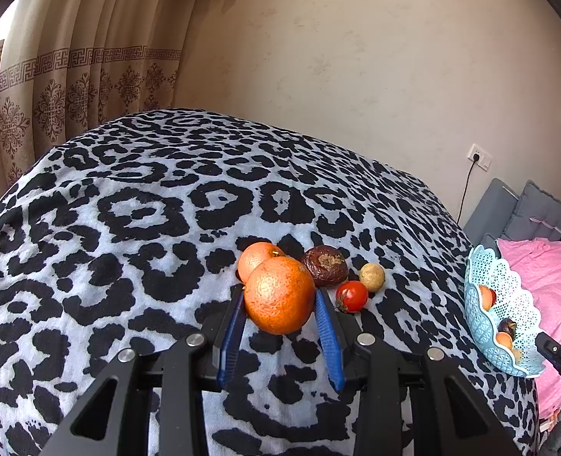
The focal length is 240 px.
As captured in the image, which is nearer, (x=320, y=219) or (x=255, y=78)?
(x=320, y=219)

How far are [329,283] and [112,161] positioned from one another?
0.933 feet

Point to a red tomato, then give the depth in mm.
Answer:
[352,296], 176 mm

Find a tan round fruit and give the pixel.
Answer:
(372, 276)

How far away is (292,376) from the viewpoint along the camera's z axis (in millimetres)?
132

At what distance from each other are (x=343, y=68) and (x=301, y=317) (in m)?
1.010

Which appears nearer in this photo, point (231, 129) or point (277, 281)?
point (277, 281)

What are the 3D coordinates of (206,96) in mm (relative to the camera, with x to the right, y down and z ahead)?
(-336, -596, 918)

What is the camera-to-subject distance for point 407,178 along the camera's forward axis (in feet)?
1.691

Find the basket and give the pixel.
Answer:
(521, 311)

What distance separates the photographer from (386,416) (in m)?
0.040

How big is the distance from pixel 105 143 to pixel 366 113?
0.956 metres

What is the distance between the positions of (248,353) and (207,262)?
0.263ft

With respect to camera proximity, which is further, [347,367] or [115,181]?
[115,181]

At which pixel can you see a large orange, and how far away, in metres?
[279,294], 0.104 metres

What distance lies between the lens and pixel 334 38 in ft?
2.363

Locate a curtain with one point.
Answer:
(72, 77)

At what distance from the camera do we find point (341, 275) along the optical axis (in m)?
0.192

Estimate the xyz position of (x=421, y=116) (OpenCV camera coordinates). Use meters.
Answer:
(0.635, -0.508, 0.839)

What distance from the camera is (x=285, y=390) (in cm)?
12.3

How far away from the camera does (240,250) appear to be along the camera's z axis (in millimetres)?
204

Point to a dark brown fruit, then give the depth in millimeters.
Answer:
(326, 265), 195 millimeters

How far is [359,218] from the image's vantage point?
0.974 ft
